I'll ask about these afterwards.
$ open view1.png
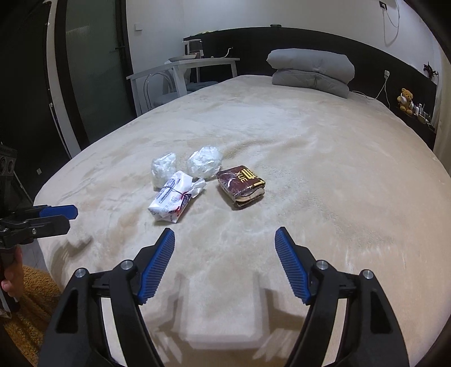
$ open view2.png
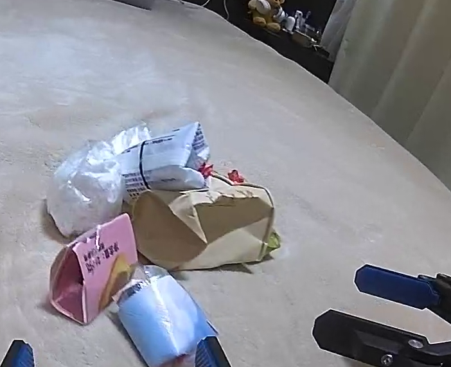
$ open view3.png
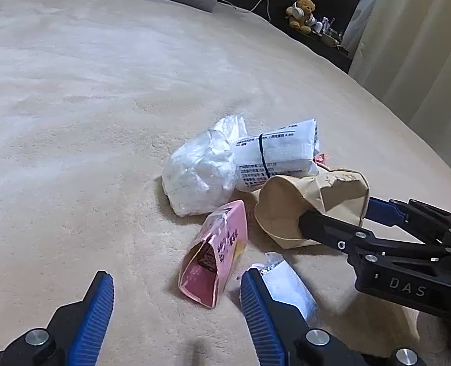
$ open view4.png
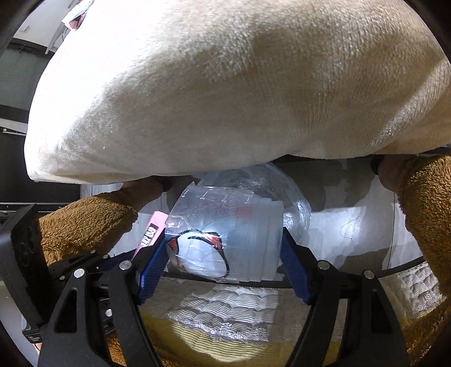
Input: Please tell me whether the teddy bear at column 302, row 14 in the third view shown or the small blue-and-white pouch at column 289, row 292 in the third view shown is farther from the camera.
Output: the teddy bear
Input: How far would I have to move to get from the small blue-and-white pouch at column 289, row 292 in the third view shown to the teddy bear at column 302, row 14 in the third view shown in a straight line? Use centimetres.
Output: 215.2 centimetres
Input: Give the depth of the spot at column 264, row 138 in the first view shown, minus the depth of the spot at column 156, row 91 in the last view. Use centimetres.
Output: 28.9 centimetres
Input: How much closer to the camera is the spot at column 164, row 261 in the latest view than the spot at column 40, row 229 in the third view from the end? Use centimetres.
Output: 13.4 centimetres
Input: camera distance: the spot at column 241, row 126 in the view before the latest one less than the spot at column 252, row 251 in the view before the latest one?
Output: nope
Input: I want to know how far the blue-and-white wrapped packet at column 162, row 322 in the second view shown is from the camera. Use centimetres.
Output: 18.4 centimetres
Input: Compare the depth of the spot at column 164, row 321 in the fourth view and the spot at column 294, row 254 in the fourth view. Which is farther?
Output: the spot at column 164, row 321 in the fourth view
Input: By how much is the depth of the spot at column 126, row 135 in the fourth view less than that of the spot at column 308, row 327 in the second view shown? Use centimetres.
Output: 16.8 centimetres
